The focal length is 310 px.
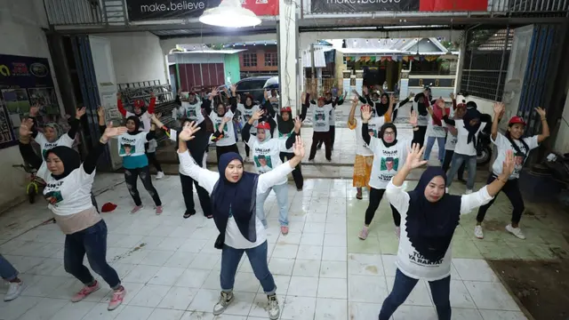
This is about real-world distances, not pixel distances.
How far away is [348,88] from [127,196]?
45.5 ft

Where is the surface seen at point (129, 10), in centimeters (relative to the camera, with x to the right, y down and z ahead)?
(-307, -296, 622)

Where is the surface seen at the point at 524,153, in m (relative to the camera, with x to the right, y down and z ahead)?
(3.01, -0.08, 3.96)

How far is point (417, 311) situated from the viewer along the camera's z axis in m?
2.93

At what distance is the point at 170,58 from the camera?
1551 cm

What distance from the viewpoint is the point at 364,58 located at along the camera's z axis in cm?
1523

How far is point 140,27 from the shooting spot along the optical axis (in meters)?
6.05

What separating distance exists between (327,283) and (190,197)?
2.57 m

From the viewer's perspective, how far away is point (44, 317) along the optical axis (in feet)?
9.95

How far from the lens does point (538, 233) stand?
4301mm

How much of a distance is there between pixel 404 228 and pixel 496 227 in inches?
118

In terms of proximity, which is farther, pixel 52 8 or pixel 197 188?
pixel 52 8

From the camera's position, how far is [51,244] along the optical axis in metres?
4.35

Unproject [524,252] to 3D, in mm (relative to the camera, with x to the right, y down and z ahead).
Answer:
(2959, 1143, 3873)

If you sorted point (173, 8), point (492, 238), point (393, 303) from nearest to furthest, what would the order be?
point (393, 303), point (492, 238), point (173, 8)

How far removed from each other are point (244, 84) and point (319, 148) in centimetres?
703

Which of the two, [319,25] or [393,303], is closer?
[393,303]

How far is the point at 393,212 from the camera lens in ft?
13.4

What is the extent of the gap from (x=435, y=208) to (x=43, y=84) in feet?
23.8

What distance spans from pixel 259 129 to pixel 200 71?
13927mm

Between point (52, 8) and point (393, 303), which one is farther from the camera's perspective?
point (52, 8)

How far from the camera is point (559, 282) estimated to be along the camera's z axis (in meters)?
3.40

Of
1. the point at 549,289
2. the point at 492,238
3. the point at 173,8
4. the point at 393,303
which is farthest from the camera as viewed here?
the point at 173,8
